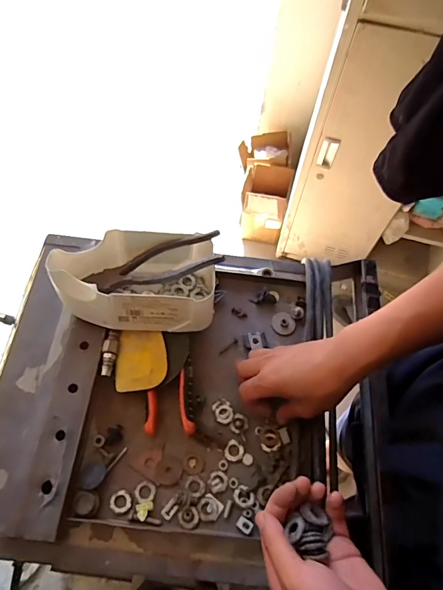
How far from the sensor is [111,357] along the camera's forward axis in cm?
46.6

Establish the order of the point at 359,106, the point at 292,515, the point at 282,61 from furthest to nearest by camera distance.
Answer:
1. the point at 282,61
2. the point at 359,106
3. the point at 292,515

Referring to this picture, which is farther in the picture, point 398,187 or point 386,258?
point 386,258

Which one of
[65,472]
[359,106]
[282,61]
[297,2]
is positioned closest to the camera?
[65,472]

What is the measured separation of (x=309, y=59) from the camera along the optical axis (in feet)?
4.610

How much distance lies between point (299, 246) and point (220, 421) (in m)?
1.153

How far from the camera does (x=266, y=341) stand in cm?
51.3

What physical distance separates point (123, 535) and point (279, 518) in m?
0.176

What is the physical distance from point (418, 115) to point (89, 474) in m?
0.819

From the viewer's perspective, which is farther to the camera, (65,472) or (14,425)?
(14,425)

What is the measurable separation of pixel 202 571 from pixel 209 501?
6.3 cm

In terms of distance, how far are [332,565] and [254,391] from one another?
0.534ft

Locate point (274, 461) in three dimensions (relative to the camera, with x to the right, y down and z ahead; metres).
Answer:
(0.058, 0.182, 0.444)

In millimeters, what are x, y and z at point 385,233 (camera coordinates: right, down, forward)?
(549, -205, 1354)

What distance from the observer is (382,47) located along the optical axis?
845mm

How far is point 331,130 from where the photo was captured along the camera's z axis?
1.054m

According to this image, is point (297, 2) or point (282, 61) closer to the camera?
point (297, 2)

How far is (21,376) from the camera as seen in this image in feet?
1.583

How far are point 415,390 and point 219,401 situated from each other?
0.213 meters

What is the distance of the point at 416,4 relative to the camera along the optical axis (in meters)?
0.764

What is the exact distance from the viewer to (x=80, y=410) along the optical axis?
1.438 ft

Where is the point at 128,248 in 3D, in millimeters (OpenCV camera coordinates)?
(-106, -53, 462)

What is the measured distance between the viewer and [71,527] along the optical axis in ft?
1.381
